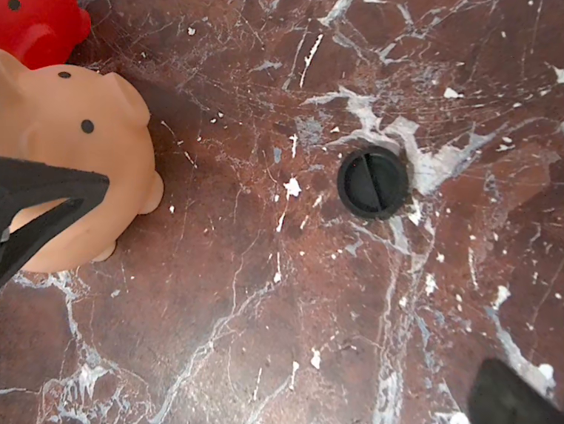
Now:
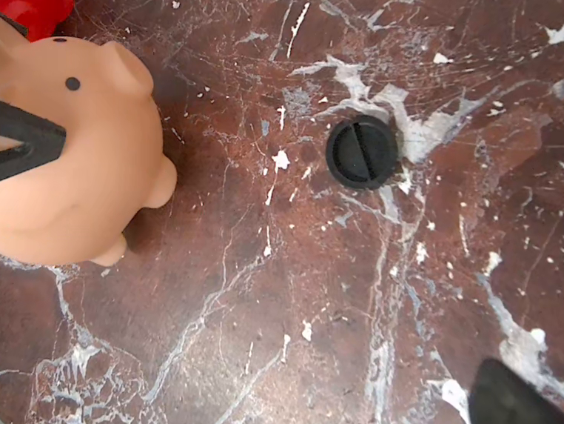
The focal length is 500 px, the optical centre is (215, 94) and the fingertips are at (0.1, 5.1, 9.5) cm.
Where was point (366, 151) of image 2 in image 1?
[376, 181]
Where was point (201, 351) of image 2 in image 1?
[209, 376]
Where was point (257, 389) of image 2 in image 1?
[265, 416]
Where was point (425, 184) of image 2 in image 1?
[435, 217]
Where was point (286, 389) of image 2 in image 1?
[294, 417]
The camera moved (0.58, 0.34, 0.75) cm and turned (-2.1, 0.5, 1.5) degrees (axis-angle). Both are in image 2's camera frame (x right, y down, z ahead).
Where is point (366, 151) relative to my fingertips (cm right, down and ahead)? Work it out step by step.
Match in image 1: (376, 181)
Lens distortion: small
Without the rotation = (376, 181) rotated by (2.1, -0.5, -1.5) degrees = (372, 158)
Parallax in y = 158 - 151 = 7 px, too small to triangulate
Depth ≈ 25.5 cm
Right of the camera ≈ 7.7 cm
Down from the camera ≈ 2.7 cm
From the fingertips = (right, down, depth) - fingertips = (7.7, 2.7, 25.5) - (0.1, 5.1, 9.5) = (7.6, -2.4, 16.0) cm
Is that point where the fingertips would close? no
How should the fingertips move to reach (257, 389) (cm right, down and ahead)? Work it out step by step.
Match in image 1: (265, 416)
Lens distortion: small, but non-square pixels can throw off triangulation
Depth ≈ 25.8 cm
Right of the camera ≈ 2.2 cm
Down from the camera ≈ 14.2 cm
From the fingertips = (right, down, depth) - fingertips = (2.2, 14.2, 25.8) - (0.1, 5.1, 9.5) = (2.1, 9.1, 16.3) cm
Is that point where the fingertips would close? no
